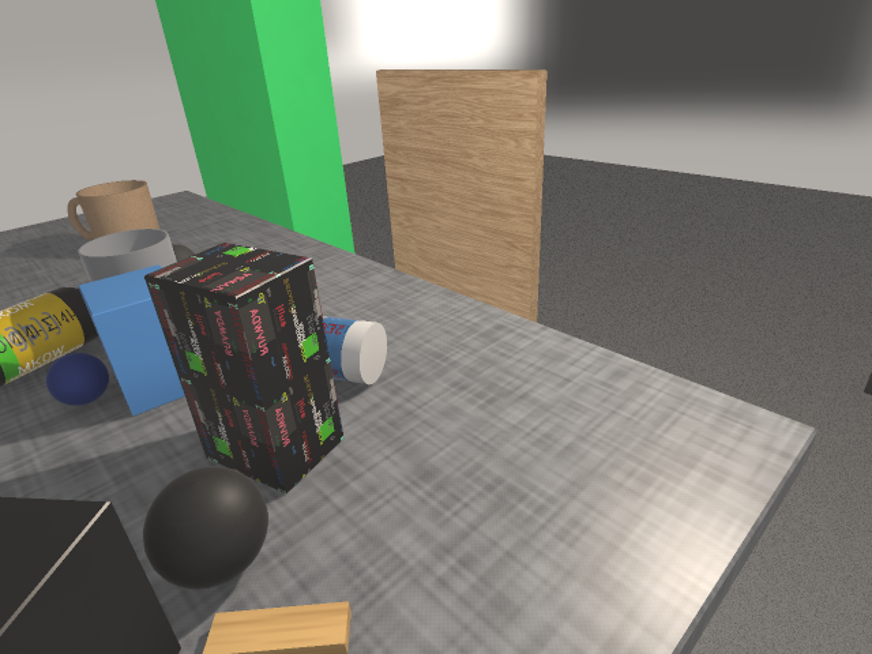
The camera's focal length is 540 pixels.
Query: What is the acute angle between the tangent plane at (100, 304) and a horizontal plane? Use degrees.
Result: 1 degree
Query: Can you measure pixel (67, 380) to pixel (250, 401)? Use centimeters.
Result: 19 centimetres
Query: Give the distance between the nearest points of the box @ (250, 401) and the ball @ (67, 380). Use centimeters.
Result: 12 centimetres
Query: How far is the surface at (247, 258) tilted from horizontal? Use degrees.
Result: 0 degrees
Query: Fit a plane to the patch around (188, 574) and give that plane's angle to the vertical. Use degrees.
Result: 1 degree
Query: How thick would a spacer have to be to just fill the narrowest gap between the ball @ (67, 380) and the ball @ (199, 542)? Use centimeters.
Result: 17 centimetres
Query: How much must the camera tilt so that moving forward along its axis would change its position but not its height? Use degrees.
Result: 29 degrees
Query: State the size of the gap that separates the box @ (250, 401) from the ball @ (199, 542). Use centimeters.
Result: 2 centimetres
